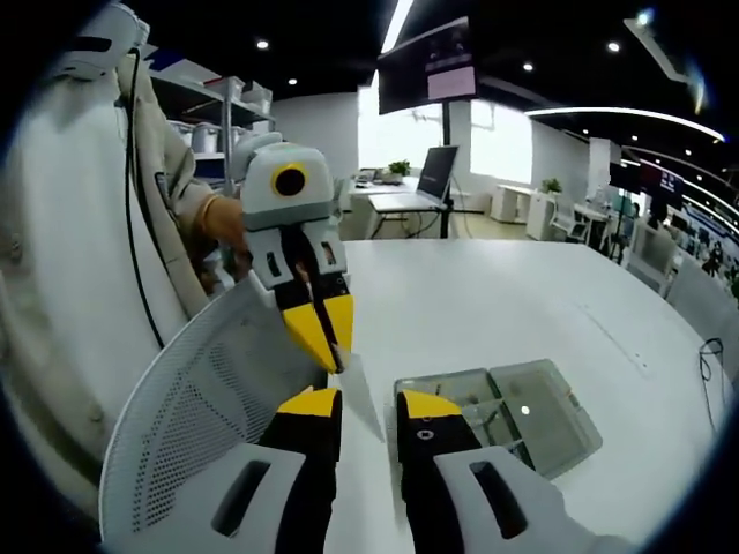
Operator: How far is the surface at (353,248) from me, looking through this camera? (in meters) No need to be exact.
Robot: The camera is 0.76 m from the surface at (353,248).
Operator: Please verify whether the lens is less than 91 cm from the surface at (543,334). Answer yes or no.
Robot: yes
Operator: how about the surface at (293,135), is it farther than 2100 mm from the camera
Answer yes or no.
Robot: yes
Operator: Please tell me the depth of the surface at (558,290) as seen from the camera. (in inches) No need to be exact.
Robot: About 20 in from the camera.
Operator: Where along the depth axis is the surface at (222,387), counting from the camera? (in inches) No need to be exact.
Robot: Estimated at 8 in.
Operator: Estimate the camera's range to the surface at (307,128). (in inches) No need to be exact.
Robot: 157 in from the camera.
